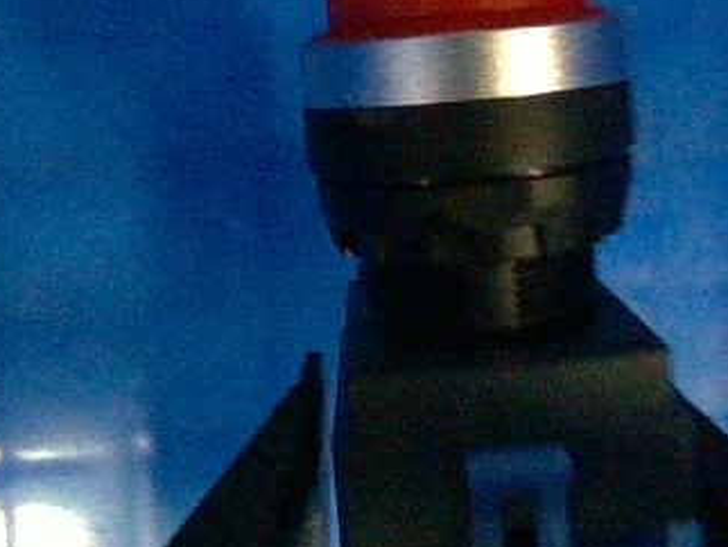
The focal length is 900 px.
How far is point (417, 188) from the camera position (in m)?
0.075

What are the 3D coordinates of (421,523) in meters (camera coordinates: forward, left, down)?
(0.078, -0.005, 0.021)

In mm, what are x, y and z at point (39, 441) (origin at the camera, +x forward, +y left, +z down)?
(148, 52, 27)

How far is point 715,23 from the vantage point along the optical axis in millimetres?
153

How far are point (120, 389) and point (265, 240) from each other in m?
0.033

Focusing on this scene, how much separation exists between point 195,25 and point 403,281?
0.080m

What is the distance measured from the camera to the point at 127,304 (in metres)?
0.147

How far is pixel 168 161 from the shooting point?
145 millimetres

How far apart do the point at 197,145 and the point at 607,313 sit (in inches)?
3.26

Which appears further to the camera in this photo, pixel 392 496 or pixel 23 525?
pixel 23 525

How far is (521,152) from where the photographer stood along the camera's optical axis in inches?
2.85

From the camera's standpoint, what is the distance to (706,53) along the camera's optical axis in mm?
153

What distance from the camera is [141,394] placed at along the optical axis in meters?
0.148

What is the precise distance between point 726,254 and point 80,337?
0.365 feet

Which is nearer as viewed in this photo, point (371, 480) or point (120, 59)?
point (371, 480)

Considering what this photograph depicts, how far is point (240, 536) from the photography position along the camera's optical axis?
0.075 metres

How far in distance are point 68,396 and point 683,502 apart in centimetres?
10.2

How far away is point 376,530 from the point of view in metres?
0.078

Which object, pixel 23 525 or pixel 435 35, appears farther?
pixel 23 525

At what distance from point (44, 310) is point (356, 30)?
8.9cm

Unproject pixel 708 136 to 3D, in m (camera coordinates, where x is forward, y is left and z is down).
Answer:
(0.155, -0.061, -0.024)
